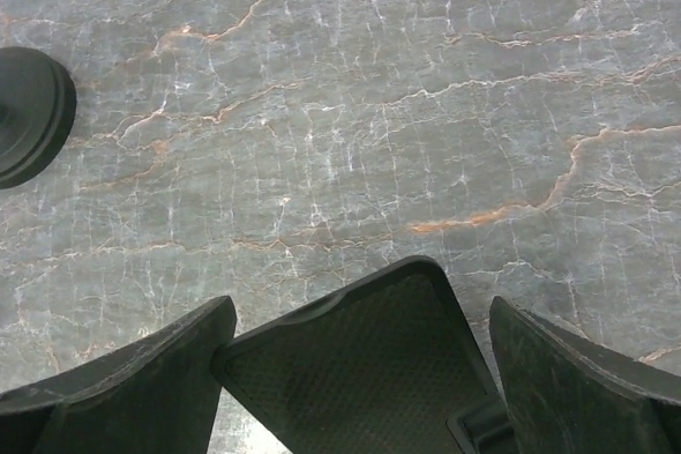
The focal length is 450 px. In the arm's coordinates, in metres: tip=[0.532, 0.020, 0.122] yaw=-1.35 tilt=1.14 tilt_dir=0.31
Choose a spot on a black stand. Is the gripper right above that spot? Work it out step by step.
Black stand: at (37, 87)
Spot straight below the gripper: (361, 310)
Error right in the picture ≈ -0.258 m
Error up in the picture ≈ 0.183 m
Picture right, in the arm's axes = (cos(yaw), sin(yaw)) = (cos(-1.35), sin(-1.35)) = (0.219, -0.976)
Picture up, in the arm's axes = (-sin(yaw), cos(yaw)) = (0.976, 0.219)
Move = error right × picture right + error up × picture up = -0.258 × (0.219, -0.976) + 0.183 × (0.976, 0.219) = (0.122, 0.292) m
Goal = tip + move = (0.532, 0.020) + (0.122, 0.292) = (0.654, 0.312) m
Distance to move = √(0.122² + 0.292²) = 0.316 m
Lined up (within 0.02 m)? 0.316 ≥ 0.02, so no
